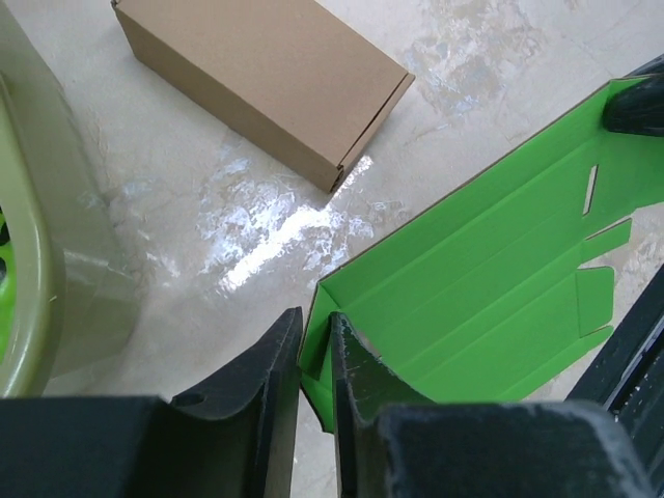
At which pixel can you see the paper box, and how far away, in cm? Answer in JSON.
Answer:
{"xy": [498, 280], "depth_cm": 19.7}

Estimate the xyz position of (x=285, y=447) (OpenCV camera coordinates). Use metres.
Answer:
(-0.010, 0.037, 0.077)

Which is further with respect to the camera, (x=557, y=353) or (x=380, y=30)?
(x=380, y=30)

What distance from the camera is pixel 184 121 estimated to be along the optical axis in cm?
29.8

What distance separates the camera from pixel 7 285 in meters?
0.16

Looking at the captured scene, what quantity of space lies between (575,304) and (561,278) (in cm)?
3.1

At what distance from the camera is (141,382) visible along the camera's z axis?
26.5 centimetres

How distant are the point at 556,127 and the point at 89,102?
301 mm

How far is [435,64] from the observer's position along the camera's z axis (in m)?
0.35

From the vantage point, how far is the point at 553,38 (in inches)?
14.76

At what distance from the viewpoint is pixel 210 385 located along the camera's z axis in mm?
81

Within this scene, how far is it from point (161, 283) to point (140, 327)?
0.03m

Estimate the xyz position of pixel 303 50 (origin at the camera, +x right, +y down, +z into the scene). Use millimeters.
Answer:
(-23, -134, 268)

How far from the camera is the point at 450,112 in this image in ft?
1.12

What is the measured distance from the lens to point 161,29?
25.1 centimetres

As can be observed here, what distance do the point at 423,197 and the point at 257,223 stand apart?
0.13 meters

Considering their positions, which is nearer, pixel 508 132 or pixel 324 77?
pixel 324 77

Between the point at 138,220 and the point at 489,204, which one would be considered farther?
the point at 138,220
